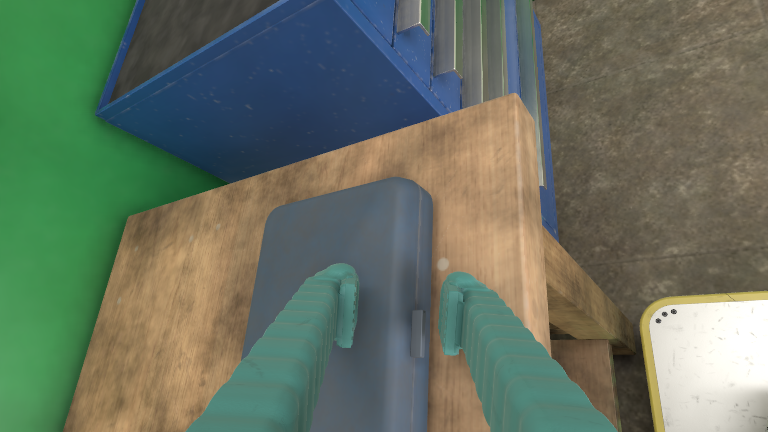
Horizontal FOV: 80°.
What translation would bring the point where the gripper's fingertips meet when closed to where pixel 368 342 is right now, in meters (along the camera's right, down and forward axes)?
(-0.020, 0.029, 0.020)

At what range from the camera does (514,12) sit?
3.600 feet

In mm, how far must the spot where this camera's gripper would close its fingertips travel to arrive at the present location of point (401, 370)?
45

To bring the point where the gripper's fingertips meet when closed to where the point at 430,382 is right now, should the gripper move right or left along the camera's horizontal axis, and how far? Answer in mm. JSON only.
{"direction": "right", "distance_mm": 24}

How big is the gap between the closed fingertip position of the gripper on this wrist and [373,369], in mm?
48

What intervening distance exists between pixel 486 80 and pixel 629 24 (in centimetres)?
87.2

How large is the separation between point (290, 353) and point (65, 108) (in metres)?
0.71

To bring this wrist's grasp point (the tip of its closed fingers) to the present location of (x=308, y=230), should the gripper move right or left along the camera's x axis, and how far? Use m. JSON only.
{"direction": "left", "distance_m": 0.074}

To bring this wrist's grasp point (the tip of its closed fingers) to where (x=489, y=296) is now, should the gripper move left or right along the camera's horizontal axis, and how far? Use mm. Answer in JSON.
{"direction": "right", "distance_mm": 52}

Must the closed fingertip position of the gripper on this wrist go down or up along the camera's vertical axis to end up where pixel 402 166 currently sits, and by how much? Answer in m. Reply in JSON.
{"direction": "up", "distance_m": 0.104}

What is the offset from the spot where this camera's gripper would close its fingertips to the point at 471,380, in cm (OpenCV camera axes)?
(5.0, 5.4, 1.6)

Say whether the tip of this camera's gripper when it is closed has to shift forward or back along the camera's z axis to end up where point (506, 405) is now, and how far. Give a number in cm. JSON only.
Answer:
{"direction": "back", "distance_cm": 15.6}

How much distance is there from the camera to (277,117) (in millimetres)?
668

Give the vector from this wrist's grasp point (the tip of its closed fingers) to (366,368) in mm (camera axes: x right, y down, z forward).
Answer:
(-21, 45, 13)

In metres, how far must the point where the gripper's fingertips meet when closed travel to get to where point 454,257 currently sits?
0.08

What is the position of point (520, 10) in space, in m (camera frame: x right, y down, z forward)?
(0.330, -0.497, 1.107)

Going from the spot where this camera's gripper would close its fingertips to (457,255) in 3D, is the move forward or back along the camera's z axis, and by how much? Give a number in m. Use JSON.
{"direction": "forward", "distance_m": 0.057}

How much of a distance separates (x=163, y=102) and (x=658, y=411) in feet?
2.94

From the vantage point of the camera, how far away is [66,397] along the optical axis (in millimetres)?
612

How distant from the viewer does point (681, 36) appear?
121.6 centimetres
